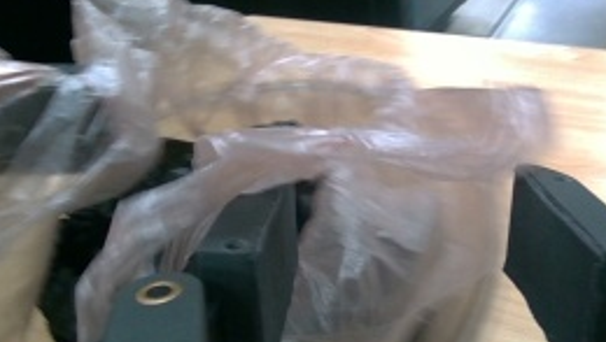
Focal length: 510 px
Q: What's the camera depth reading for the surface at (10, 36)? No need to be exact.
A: Looks like 109 centimetres.
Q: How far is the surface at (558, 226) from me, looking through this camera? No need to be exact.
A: I'd estimate 8 centimetres.
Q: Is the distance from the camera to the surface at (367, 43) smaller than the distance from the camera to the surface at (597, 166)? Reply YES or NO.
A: NO.
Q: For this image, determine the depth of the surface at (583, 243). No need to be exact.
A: It's about 7 centimetres away.
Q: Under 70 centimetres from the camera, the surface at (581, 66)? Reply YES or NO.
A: YES.
